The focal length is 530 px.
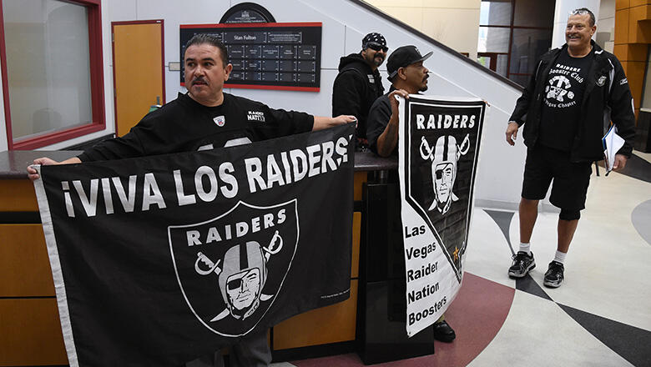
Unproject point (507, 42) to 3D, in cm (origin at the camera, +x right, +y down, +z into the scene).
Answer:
(475, -370, 1388)

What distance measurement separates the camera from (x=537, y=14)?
44.9ft

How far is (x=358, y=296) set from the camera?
8.53 feet

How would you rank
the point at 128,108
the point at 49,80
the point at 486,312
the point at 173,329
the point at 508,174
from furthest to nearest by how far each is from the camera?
the point at 128,108, the point at 508,174, the point at 49,80, the point at 486,312, the point at 173,329

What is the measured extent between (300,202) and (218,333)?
611 millimetres

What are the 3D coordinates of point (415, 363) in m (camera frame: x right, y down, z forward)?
(0.44, 0.88, 2.58)

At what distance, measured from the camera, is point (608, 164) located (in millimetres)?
3258

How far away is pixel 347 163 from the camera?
7.73 ft

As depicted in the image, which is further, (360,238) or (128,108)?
(128,108)

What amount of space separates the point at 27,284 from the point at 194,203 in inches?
31.2

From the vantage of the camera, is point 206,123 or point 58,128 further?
point 58,128

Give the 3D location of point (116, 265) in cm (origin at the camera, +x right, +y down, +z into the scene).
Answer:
(-72, 28, 182)

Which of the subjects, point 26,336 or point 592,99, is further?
point 592,99

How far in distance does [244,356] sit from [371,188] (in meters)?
0.92

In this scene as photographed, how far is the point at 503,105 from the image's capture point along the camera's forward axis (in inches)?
218

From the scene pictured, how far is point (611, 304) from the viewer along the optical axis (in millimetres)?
3318

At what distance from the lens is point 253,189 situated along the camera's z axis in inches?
80.7

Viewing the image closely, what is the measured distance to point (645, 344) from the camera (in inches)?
111

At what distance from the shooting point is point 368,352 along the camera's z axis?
8.33ft

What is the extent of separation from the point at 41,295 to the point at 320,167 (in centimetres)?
123

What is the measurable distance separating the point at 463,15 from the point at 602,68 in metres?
8.26

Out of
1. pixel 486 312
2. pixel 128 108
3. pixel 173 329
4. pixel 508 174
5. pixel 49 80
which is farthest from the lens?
pixel 128 108

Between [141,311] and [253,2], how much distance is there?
479cm
